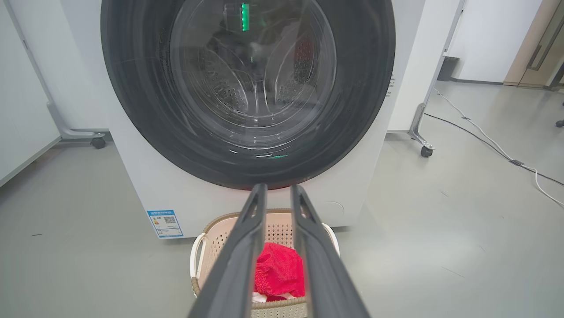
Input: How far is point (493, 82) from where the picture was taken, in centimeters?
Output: approximately 274.4 centimeters
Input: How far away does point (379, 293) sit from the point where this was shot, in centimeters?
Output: approximately 50.6 centimeters
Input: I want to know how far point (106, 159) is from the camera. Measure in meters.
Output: approximately 0.931 meters
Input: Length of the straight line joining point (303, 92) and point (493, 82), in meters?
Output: approximately 3.760 meters
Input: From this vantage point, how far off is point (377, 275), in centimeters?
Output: approximately 54.3 centimeters
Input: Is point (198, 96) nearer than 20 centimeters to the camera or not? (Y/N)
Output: N
